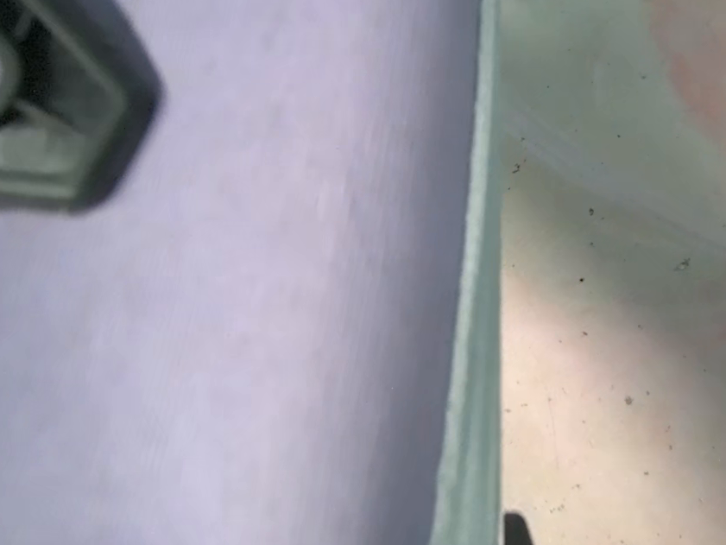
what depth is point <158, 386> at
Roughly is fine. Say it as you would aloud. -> three inches
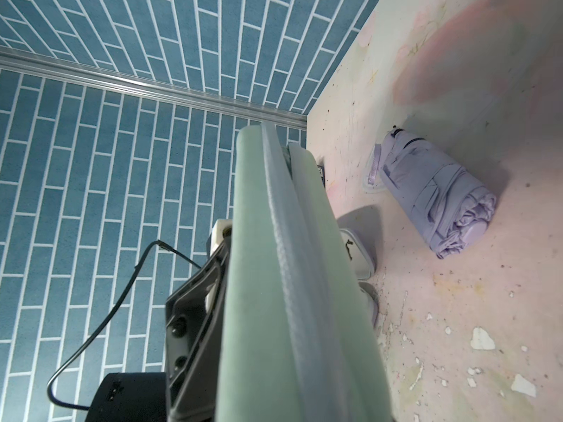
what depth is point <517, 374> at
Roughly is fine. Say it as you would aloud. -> six inches
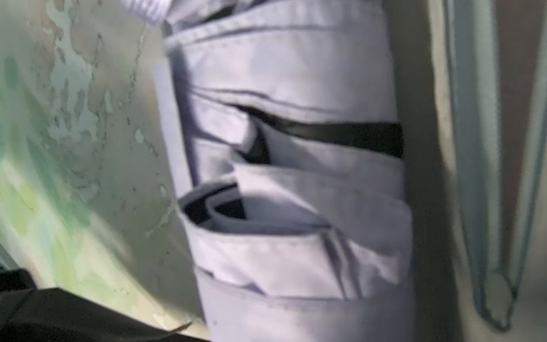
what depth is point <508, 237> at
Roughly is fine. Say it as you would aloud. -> three inches
